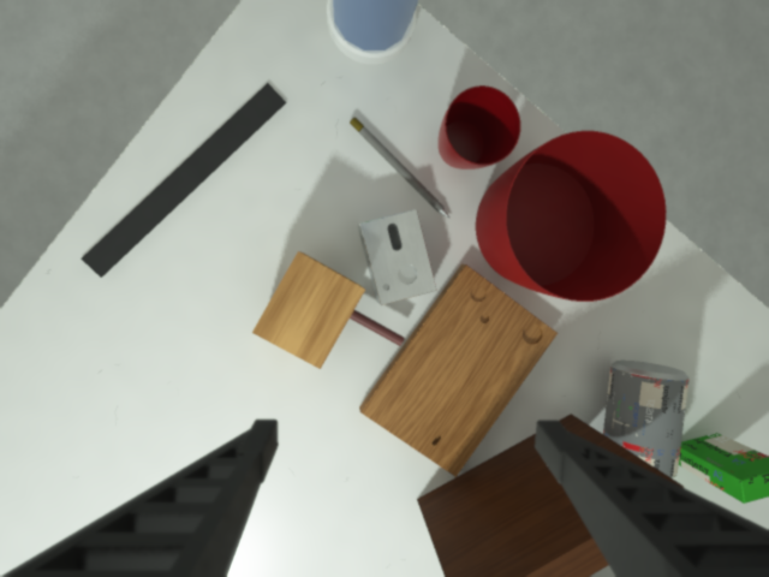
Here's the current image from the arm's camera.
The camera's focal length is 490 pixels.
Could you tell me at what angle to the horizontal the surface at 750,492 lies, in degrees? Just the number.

1

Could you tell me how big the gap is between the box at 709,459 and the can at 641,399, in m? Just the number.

0.031

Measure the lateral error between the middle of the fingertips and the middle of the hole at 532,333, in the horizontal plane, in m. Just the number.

0.198

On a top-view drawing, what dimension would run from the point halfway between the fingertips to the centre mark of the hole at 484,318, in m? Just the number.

0.143

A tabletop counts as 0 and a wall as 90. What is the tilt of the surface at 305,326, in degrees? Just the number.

0

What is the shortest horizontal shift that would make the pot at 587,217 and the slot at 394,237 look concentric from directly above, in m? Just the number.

0.160

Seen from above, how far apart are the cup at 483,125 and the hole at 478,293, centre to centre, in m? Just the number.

0.159

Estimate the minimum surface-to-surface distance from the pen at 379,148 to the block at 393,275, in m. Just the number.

0.020

